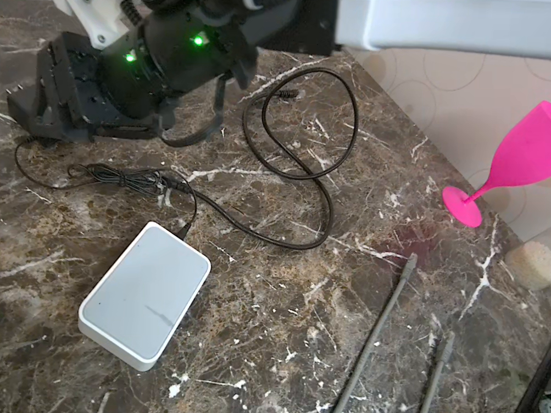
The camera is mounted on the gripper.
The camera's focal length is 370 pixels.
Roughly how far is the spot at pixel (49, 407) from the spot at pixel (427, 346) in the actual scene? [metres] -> 0.37 m
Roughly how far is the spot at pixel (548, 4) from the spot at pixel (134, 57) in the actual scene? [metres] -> 0.24 m
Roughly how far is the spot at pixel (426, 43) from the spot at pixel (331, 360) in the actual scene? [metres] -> 0.27 m
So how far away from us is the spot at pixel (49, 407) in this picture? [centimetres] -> 23 cm
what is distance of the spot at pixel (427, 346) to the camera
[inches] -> 17 in
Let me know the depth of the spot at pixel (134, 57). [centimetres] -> 26 cm
